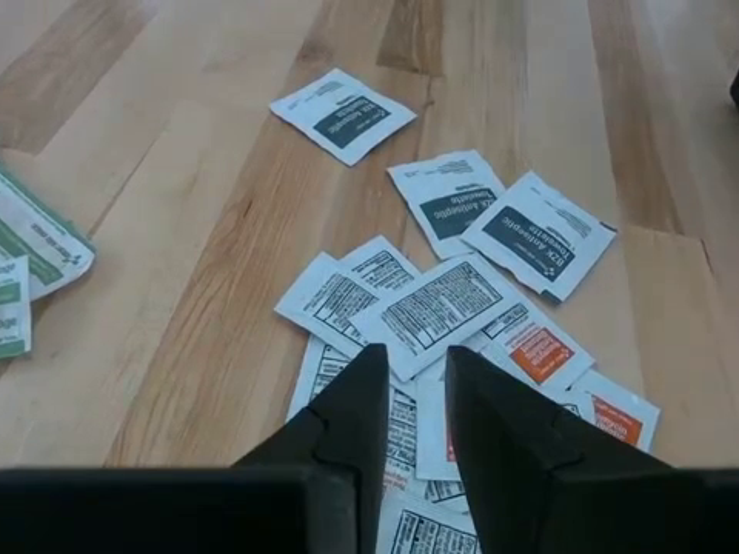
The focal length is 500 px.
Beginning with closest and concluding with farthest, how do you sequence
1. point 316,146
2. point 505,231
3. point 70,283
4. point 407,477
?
1. point 407,477
2. point 70,283
3. point 505,231
4. point 316,146

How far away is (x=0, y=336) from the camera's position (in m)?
0.16

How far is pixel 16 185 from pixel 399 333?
0.16 metres

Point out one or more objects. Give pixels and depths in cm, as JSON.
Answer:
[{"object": "scattered white packets", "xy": [439, 310], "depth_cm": 18.8}]

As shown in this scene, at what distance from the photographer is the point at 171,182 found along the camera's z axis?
0.22m

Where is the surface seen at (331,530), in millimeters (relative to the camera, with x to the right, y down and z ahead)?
(-3, 21, 42)

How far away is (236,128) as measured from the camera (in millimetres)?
241

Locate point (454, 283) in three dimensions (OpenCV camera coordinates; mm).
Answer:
(34, 3, 197)

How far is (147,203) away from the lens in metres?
0.21

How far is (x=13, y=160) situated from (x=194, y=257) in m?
0.10

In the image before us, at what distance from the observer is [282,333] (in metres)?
0.18

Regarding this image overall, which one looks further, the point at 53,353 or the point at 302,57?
the point at 302,57

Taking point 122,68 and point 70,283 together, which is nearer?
point 70,283

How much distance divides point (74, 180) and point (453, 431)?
0.642 feet

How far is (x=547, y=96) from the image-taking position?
283 millimetres

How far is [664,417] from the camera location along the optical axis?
178mm

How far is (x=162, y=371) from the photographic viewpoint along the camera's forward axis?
0.17 metres

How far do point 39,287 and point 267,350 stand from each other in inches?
3.22
